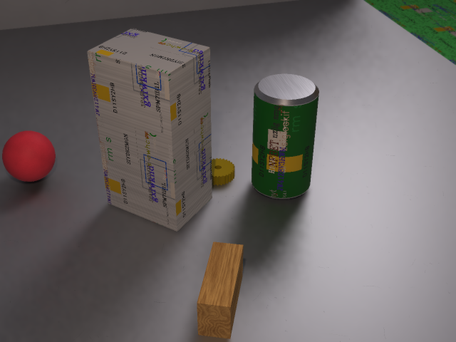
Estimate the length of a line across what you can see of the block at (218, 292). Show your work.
Real size ≈ 8.2 cm
Edge pixels: (210, 335), (228, 244)
Size in pixels = sqrt((228 - 210)^2 + (335 - 244)^2) = 93 px
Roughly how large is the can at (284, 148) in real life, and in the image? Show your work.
Real size ≈ 13.2 cm
Edge pixels: (283, 199), (286, 74)
Size in pixels = sqrt((286 - 283)^2 + (199 - 74)^2) = 125 px
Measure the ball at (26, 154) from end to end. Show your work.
Real size ≈ 5.5 cm
Edge pixels: (5, 144), (52, 168)
Size in pixels = sqrt((52 - 5)^2 + (168 - 144)^2) = 53 px
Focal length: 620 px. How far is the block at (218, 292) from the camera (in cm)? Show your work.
Depth = focal length * real size / size in pixels = 620 * 8.2 / 93 = 54.7 cm
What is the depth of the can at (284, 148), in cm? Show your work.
Depth = focal length * real size / size in pixels = 620 * 13.2 / 125 = 65.5 cm
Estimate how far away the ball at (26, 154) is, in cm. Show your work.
Depth = focal length * real size / size in pixels = 620 * 5.5 / 53 = 64.3 cm
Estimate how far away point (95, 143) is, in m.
0.763
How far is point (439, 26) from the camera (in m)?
2.869
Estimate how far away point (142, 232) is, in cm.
62.3
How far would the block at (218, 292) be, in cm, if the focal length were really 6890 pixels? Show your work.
Depth = focal length * real size / size in pixels = 6890 * 8.2 / 93 = 607.5 cm
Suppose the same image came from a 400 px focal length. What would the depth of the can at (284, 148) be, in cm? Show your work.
Depth = focal length * real size / size in pixels = 400 * 13.2 / 125 = 42.2 cm
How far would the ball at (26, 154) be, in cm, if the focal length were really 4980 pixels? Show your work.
Depth = focal length * real size / size in pixels = 4980 * 5.5 / 53 = 516.8 cm
